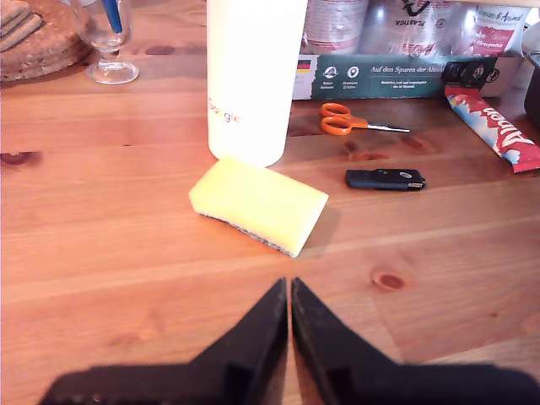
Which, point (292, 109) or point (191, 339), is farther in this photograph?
point (292, 109)

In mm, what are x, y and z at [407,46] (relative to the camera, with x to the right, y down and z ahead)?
(136, -174, 408)

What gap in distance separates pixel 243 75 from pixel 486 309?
0.227 m

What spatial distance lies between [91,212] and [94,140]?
86 millimetres

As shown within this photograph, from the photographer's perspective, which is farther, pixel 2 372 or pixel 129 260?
pixel 129 260

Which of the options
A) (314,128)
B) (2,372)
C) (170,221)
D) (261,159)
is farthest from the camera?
(314,128)

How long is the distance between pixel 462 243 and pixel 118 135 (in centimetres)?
29.4

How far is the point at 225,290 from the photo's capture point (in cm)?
23.6

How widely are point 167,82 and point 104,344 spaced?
0.287 m

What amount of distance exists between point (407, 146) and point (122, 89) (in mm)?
286

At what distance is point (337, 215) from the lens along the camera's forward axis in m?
0.289

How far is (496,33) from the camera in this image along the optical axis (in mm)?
417

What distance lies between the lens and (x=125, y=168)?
30.6 cm

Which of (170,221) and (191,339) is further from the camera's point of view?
(170,221)

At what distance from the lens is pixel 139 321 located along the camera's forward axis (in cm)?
21.8

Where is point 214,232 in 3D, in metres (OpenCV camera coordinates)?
(-0.046, 0.016, 0.267)

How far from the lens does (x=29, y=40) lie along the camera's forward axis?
38.2 centimetres

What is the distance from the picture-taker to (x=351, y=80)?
41.8cm

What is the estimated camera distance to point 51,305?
0.721 ft

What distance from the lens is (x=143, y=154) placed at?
31.9 cm

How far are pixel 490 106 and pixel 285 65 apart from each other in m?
0.261

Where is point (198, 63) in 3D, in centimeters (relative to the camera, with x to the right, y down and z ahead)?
(-9.3, -16.9, 44.0)

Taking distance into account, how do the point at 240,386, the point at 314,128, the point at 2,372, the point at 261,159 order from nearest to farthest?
the point at 240,386, the point at 2,372, the point at 261,159, the point at 314,128
